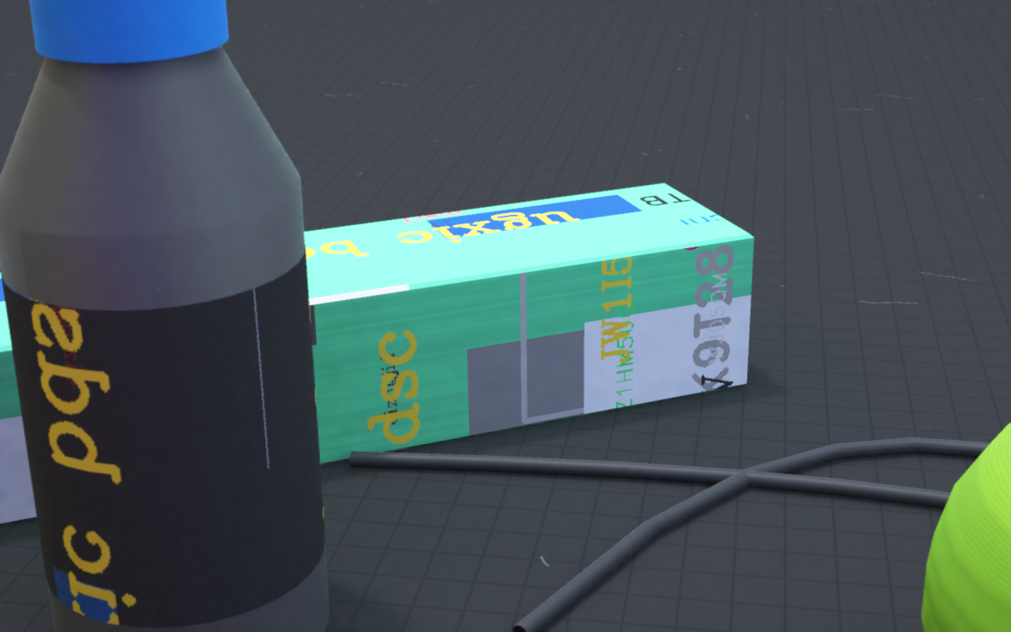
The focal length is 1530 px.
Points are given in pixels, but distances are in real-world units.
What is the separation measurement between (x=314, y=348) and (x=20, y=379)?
0.288 ft

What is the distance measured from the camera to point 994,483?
21.3cm

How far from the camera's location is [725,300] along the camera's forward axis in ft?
1.198

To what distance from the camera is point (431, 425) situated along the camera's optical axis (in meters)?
0.347

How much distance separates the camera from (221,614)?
0.257 metres

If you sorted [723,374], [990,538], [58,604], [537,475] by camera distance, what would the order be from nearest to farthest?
1. [990,538]
2. [58,604]
3. [537,475]
4. [723,374]

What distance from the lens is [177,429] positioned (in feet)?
0.796

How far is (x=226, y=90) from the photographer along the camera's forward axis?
241 millimetres

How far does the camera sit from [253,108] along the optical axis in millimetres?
247

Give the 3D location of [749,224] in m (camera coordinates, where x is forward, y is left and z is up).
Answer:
(0.491, -0.078, 0.029)

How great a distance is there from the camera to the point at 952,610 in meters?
0.213

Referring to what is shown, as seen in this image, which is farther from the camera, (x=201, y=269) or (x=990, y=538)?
(x=201, y=269)

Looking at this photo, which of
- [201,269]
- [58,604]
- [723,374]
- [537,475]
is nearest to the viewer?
[201,269]

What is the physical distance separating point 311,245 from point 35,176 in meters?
0.128

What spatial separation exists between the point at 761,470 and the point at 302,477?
0.112m

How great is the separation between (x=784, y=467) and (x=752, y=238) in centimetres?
5.9

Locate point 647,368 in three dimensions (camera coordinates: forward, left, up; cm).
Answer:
(36.4, -3.4, -1.3)

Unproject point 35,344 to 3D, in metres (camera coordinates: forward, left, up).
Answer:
(0.242, 0.075, -0.004)

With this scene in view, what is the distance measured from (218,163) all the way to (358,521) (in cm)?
10.6

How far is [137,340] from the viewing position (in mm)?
236

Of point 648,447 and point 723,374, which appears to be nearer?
point 648,447

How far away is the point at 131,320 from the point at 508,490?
0.383 ft

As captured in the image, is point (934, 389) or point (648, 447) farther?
point (934, 389)
